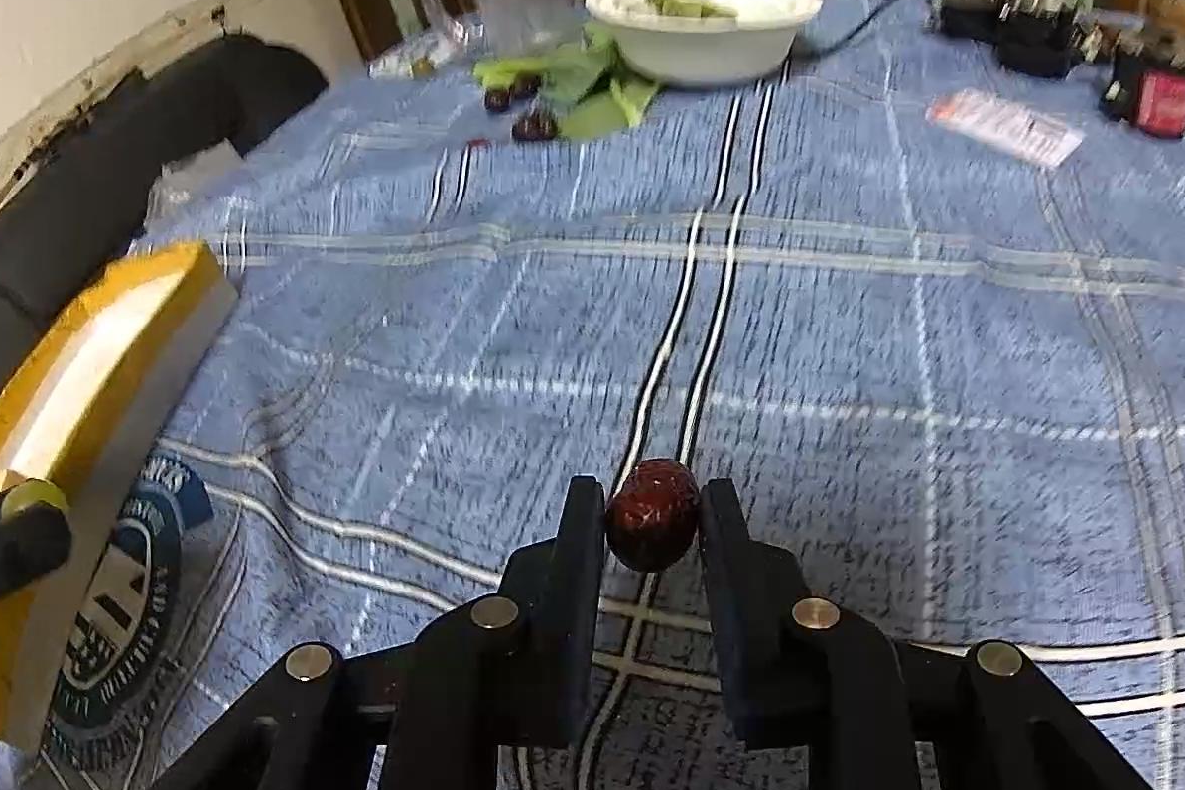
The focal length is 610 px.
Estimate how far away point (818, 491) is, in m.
0.158
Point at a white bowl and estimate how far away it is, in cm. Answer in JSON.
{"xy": [702, 33], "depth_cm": 31.1}
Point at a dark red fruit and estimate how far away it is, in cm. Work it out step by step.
Position in the image: (648, 515)
Edges: (622, 564), (687, 468)
Size in the image = sqrt((687 - 622)**2 + (564 - 468)**2) = 116 px
Actual size ~ 2.3 cm
Distance from the camera = focal length * actual size / size in the image = 610 * 2.3 / 116 = 12.1 cm
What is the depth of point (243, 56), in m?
1.031
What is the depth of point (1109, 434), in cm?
14.4
